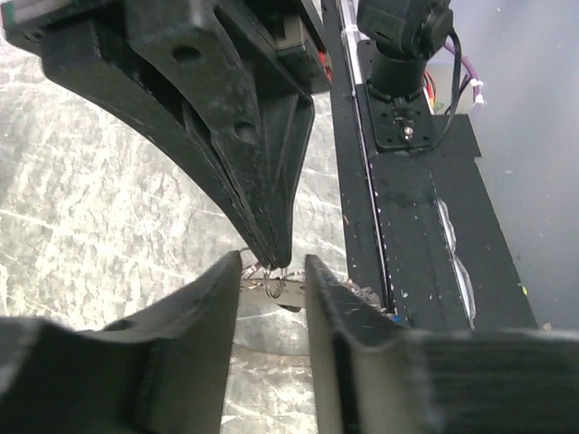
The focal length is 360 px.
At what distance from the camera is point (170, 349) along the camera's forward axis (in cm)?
5.4

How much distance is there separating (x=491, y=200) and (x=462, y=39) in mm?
271

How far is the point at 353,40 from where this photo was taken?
517 mm

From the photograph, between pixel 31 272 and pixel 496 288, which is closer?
pixel 496 288

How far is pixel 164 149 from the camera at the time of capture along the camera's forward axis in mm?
125

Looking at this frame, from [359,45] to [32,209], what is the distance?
46.2 centimetres

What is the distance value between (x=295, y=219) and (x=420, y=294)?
141 millimetres

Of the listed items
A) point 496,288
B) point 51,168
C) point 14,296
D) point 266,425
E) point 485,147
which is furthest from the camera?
point 51,168

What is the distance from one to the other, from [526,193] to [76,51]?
0.408m

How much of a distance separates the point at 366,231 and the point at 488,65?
0.299m

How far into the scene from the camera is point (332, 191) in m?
0.391

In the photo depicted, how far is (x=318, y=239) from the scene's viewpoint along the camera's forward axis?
36.3 cm

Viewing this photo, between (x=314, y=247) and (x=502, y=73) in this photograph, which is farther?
(x=502, y=73)

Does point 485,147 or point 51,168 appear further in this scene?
point 51,168

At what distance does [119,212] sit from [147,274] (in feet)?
0.286

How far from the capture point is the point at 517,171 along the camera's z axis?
15.07 inches

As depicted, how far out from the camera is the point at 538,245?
339 mm

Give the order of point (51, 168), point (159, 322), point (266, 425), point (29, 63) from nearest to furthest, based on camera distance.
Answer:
point (159, 322)
point (266, 425)
point (51, 168)
point (29, 63)

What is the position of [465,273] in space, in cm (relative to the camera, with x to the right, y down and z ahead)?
(16.0, 5.1, 32.9)

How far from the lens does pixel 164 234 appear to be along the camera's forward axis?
37.8 cm

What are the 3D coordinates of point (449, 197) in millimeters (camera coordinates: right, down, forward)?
(164, -20, 371)

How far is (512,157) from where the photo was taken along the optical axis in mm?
393

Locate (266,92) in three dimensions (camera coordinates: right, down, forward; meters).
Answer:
(-0.009, -0.049, 0.142)
